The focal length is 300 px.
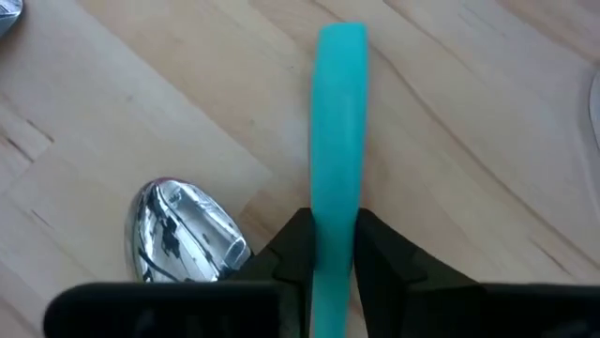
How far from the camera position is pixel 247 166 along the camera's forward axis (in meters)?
0.103

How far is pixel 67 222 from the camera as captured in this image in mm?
101

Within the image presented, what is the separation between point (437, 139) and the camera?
0.346ft

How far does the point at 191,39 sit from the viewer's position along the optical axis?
0.348 feet

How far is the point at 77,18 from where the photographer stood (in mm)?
106

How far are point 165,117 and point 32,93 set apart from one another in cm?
4.7

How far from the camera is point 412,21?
0.355 feet

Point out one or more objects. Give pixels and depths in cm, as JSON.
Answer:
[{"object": "teal spoon handle", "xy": [338, 122], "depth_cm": 9.2}, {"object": "loose spoon bowl", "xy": [183, 234], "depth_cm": 9.9}]

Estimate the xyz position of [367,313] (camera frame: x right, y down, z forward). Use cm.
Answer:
(1.8, 4.2, 8.9)

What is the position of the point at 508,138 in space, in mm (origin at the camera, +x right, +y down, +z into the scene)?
(72, -11, 106)

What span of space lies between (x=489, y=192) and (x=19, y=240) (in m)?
0.160

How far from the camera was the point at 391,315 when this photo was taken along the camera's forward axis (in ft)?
0.233

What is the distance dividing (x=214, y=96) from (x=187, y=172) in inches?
1.09

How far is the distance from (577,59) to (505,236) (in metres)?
0.069

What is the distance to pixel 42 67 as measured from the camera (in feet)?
0.342
